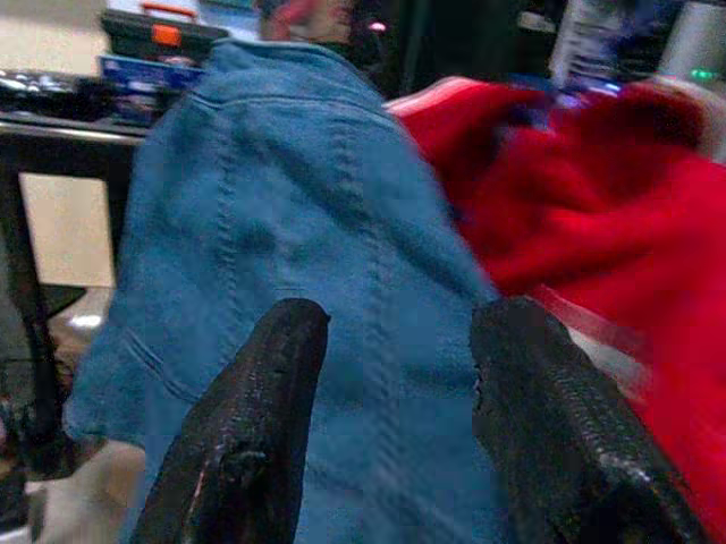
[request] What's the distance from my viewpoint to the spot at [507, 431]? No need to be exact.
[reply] about 3 inches
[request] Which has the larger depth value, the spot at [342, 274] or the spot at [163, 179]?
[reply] the spot at [163, 179]
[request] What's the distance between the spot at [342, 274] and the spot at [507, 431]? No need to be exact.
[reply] about 5 inches
